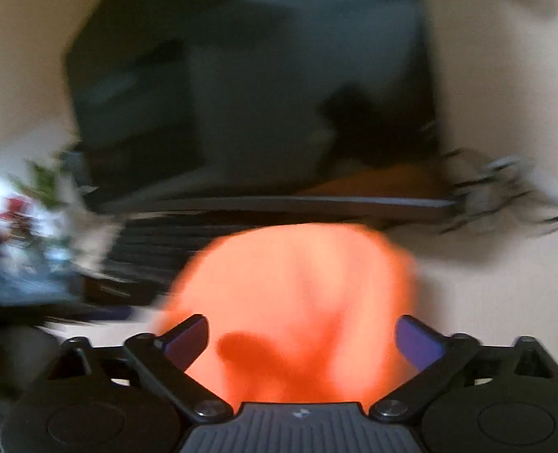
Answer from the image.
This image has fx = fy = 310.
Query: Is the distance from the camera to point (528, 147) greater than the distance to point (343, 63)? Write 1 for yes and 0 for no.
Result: 1
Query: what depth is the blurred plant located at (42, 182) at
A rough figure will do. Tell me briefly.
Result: About 856 millimeters from the camera.
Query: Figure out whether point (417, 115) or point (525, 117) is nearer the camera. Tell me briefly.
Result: Going with point (417, 115).
